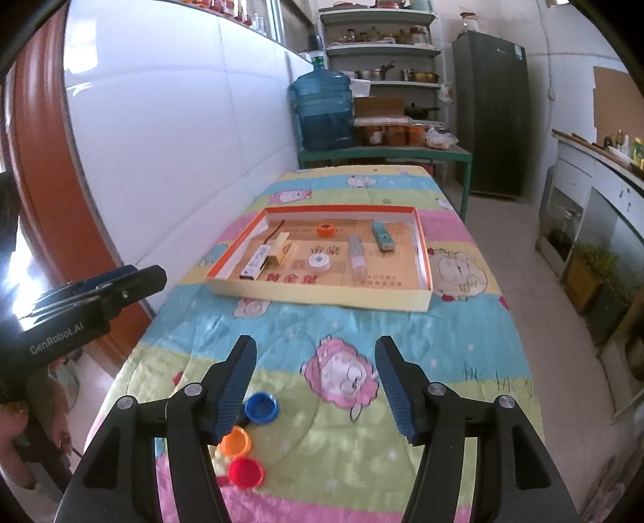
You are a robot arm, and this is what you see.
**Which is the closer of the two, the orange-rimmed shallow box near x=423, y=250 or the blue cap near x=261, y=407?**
The blue cap, it seems.

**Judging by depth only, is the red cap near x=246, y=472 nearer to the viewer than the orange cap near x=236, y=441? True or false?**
True

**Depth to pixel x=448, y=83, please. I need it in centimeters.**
Approximately 134.8 cm.

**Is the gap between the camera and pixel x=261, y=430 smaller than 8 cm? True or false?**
False

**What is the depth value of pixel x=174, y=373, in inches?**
Roughly 9.6 in from the viewpoint.

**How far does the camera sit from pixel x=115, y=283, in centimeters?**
It's about 11.8 cm away.

